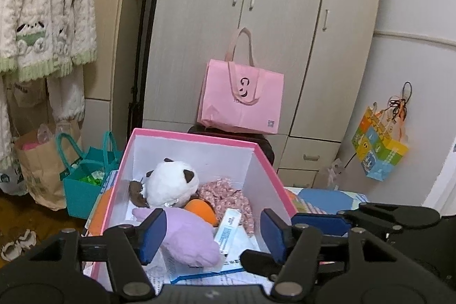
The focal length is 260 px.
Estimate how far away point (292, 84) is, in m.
1.129
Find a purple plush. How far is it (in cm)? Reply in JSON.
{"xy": [189, 240], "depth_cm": 24.8}
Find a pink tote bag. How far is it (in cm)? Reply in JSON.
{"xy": [241, 98], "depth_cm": 100.9}
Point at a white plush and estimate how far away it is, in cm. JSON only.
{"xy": [166, 185], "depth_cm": 37.4}
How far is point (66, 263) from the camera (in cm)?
6.7
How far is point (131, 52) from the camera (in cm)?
122.2
